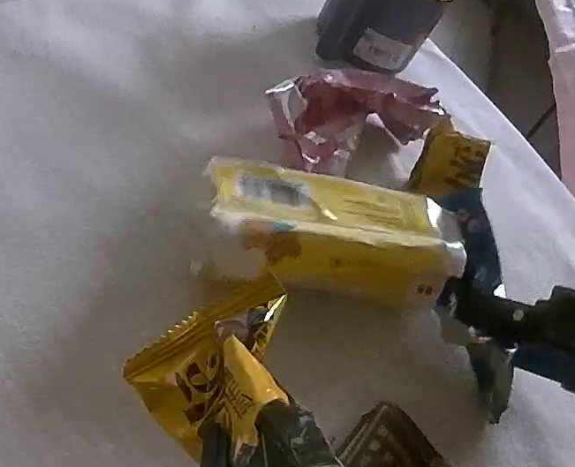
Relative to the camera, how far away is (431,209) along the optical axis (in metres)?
0.266

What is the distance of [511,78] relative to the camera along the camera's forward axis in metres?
1.286

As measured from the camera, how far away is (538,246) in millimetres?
377

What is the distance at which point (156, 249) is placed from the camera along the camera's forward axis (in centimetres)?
24.4

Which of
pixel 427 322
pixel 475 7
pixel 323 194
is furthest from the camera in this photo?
pixel 475 7

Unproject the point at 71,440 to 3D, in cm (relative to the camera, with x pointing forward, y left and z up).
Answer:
(17.9, 7.9, -7.5)

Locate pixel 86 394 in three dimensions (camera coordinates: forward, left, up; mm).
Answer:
(192, 77, -60)

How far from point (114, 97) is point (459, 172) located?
20.7 cm

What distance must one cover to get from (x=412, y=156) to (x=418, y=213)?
117 millimetres

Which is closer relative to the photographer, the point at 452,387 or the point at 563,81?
the point at 452,387

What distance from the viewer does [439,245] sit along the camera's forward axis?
24.6 cm

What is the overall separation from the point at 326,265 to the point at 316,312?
3.4cm

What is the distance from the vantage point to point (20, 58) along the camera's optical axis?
282 mm

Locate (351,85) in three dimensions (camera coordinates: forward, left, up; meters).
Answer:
(0.321, -0.039, 0.090)

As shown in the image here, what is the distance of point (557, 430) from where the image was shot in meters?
0.283

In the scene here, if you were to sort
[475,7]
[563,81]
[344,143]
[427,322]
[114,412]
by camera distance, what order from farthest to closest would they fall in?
[475,7] > [563,81] > [344,143] > [427,322] > [114,412]

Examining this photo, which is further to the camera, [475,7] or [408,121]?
[475,7]

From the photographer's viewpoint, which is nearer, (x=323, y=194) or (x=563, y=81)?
(x=323, y=194)

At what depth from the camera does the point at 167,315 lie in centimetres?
22.6

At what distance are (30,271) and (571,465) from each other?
0.311 metres

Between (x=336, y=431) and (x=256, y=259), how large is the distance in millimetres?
83

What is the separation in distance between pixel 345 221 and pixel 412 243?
32mm

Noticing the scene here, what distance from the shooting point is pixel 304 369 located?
0.238 metres
